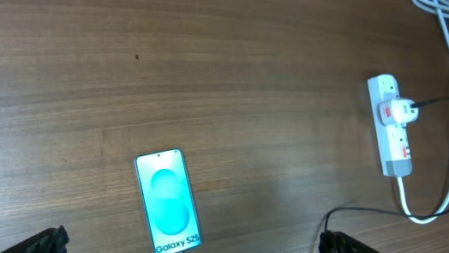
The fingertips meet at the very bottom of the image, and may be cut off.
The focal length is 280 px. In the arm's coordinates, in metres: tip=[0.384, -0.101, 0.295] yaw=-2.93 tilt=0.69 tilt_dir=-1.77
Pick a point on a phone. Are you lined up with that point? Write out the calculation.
Phone: pixel (164, 183)
Going straight down, the gripper lands at: (127, 205)
Offset right in the image ≈ 0.051 m
Offset up in the image ≈ 0.031 m
Image right, in the arm's axes = (cos(yaw), sin(yaw)) = (cos(-2.93), sin(-2.93)) = (-0.978, -0.210)
Image up, in the arm's axes = (-sin(yaw), cos(yaw)) = (0.210, -0.978)
Move = offset right * image right + offset up * image up = 0.051 * (-0.978, -0.210) + 0.031 * (0.210, -0.978) = (-0.043, -0.041) m
New position = tip + move = (0.384, -0.101) + (-0.043, -0.041) = (0.341, -0.142) m
Distance to move = sqrt((-0.043)^2 + (-0.041)^2) = 0.059 m
Lined up (within 0.02 m)? 0.059 >= 0.02, so no
